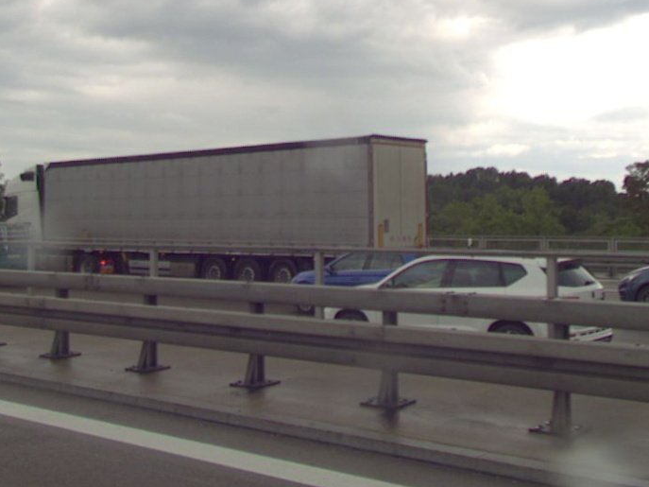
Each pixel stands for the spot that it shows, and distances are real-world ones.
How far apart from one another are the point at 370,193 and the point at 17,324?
47.9ft

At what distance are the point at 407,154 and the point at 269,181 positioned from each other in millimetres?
3802

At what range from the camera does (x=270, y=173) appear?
25112 mm

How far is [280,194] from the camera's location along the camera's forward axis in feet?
81.1

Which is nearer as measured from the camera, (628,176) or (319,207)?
(319,207)

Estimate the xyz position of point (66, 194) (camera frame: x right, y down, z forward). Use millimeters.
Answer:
(-8486, -1570, 30607)

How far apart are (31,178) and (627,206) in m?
32.6

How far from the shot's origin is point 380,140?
74.6 feet

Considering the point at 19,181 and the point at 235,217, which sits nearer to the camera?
the point at 235,217

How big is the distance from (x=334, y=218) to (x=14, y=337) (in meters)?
13.5

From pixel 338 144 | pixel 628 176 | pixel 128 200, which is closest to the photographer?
pixel 338 144

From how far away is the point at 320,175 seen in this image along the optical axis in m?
24.0

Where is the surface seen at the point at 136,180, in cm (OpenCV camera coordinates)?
(-573, -189, 2848)

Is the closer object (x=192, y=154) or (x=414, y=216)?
(x=414, y=216)

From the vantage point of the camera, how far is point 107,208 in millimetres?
29328

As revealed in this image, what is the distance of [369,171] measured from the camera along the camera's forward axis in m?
23.0

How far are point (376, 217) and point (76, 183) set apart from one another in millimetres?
11918

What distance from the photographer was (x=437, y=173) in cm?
2484

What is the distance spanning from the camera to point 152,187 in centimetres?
2799

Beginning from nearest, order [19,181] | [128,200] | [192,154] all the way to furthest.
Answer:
[192,154], [128,200], [19,181]

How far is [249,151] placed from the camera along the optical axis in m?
25.3

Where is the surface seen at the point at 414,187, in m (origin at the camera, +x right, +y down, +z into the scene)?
(2.24, -1.38, 23.85)

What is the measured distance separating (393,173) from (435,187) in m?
2.05
